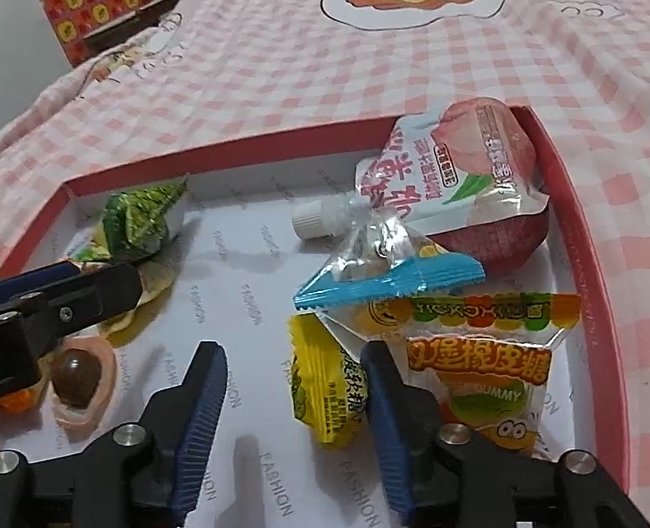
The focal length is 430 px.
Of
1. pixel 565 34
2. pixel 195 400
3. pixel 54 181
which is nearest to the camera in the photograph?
pixel 195 400

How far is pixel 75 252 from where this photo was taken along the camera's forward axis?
0.238 meters

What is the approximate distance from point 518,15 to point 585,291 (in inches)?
14.55

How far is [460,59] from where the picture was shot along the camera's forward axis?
12.20 inches

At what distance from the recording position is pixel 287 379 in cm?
14.5

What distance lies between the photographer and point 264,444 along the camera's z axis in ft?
0.429

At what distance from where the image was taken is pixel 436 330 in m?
0.105

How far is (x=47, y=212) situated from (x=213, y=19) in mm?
449

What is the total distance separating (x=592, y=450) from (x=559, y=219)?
80 millimetres

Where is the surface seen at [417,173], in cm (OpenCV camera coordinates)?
(3.5, -3.4, 15.7)

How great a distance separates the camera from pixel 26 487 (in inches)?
2.22

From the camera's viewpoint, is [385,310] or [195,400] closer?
[195,400]

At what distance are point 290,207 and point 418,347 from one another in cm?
12.1

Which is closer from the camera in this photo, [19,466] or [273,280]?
[19,466]

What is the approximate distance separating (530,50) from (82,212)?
14.42 inches

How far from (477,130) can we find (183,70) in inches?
15.30

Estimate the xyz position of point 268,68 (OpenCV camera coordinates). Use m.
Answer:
(-0.054, -0.192, 0.390)

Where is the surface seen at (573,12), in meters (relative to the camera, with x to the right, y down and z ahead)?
(0.281, -0.271, 0.357)

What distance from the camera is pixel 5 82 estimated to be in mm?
1328

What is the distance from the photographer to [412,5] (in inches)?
17.38

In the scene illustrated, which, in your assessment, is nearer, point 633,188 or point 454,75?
point 633,188

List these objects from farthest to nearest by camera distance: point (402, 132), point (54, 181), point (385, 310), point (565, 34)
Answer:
point (54, 181), point (565, 34), point (402, 132), point (385, 310)

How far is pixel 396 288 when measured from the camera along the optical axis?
0.347 ft
